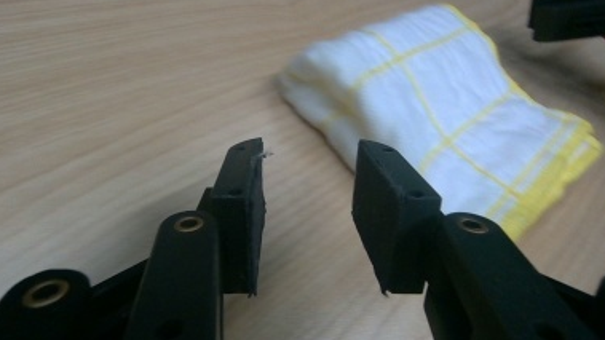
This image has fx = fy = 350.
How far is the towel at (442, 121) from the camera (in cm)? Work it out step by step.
Physical size ≈ 12.4 cm
Endpoints: (343, 35), (543, 209)
Size in pixels = √((543 - 343)² + (209 - 35)²) = 265 px
Distance from the camera = focal length × physical size / size in pixels = 350 × 12.4 / 265 = 16.4 cm
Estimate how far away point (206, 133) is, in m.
0.154
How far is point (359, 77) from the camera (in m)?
0.150
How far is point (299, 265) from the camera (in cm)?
13.0
